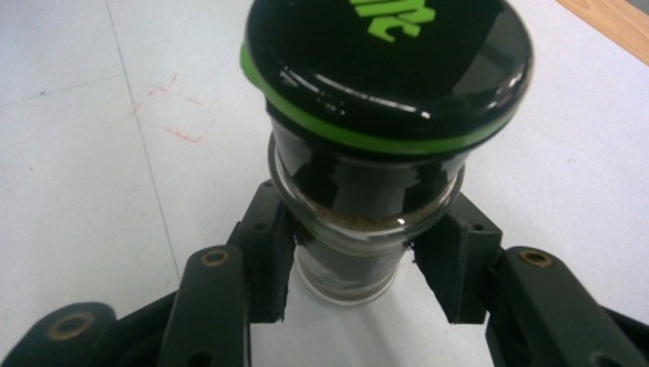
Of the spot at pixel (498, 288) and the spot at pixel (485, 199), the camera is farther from the spot at pixel (485, 199).
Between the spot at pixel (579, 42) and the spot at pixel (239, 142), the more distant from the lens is the spot at pixel (579, 42).
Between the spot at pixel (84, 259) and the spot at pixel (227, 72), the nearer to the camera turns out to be the spot at pixel (84, 259).
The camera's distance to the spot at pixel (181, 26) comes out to 21.0 cm.
